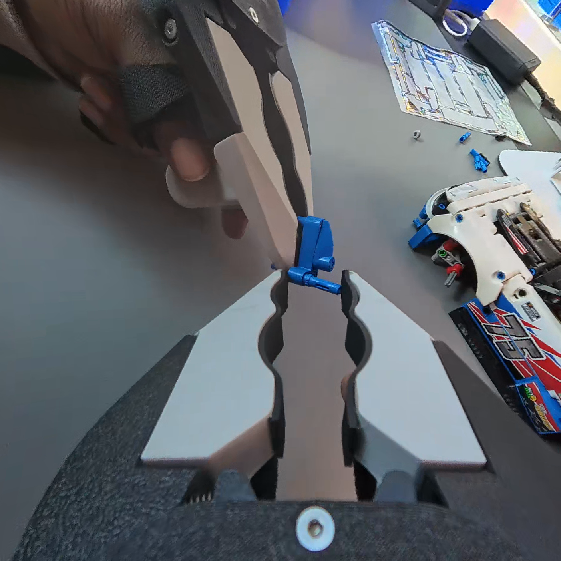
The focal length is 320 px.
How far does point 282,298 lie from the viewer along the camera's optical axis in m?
0.12

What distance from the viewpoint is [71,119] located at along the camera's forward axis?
229mm

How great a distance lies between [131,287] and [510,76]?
23.21 inches

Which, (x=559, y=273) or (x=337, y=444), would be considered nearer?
(x=337, y=444)

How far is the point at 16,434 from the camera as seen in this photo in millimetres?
141

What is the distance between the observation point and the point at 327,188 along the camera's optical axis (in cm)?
25.7

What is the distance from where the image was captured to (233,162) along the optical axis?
13.6cm

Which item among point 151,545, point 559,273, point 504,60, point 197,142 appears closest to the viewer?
point 151,545

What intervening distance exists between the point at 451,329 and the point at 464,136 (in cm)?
24.4

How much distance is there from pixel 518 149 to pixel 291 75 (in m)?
0.35

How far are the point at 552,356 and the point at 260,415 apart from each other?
207 mm

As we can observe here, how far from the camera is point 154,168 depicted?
22.4 cm

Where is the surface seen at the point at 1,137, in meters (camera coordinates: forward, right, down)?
(0.208, -0.154, -0.078)

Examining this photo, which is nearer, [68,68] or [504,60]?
[68,68]

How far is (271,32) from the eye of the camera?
0.17 meters

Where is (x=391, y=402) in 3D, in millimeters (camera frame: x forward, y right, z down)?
(70, 26, 28)

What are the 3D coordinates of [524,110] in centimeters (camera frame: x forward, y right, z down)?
(43.9, 34.9, -24.1)

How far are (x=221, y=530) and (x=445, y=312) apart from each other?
0.734 ft

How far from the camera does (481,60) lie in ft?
1.57

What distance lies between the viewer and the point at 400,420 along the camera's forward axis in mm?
66

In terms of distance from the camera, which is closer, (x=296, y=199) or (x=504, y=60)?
(x=296, y=199)

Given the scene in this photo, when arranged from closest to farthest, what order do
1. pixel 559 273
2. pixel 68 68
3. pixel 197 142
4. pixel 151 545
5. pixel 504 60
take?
1. pixel 151 545
2. pixel 197 142
3. pixel 68 68
4. pixel 559 273
5. pixel 504 60

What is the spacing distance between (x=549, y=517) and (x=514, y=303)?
18.5cm
